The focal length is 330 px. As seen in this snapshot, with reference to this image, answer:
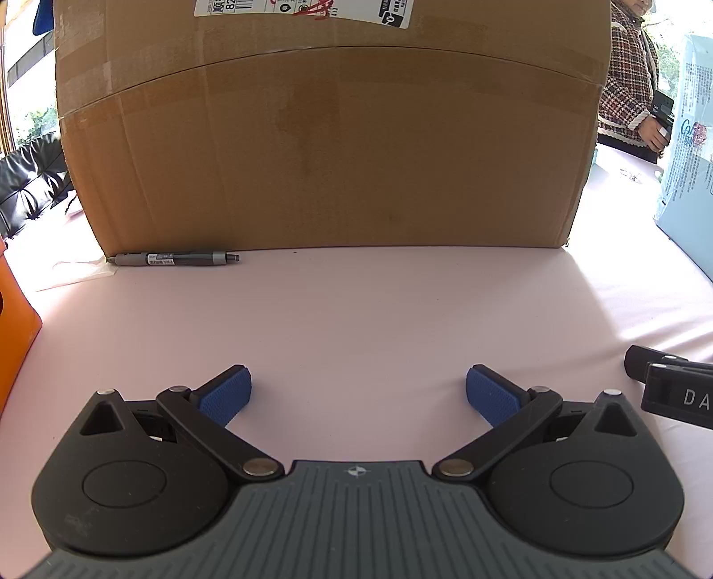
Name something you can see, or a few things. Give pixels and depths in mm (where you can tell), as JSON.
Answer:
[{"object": "checked jacket", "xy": [626, 76]}, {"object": "pink tablecloth", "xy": [357, 321], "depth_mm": 192}, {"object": "big cardboard box", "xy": [330, 147], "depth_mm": 208}]

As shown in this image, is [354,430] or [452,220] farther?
[452,220]

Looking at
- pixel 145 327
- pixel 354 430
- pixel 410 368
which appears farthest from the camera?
pixel 145 327

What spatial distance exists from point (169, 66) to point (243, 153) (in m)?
0.090

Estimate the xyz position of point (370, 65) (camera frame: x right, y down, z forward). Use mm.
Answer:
(8, -140, 173)

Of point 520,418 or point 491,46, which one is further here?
point 491,46

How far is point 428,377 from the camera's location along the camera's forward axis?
15.7 centimetres

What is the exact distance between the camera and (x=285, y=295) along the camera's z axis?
0.697 ft

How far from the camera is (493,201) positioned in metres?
0.233

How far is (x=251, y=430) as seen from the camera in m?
0.139

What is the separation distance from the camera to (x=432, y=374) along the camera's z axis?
0.158 meters

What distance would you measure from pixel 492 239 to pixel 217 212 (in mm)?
217

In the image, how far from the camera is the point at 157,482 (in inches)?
1.98

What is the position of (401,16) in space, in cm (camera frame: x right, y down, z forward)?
(2.7, -16.8, 15.2)

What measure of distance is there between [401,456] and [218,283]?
0.171 m

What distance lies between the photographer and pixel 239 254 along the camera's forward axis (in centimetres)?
25.3

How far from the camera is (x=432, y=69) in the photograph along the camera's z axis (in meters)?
0.174

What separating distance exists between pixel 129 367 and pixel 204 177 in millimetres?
142
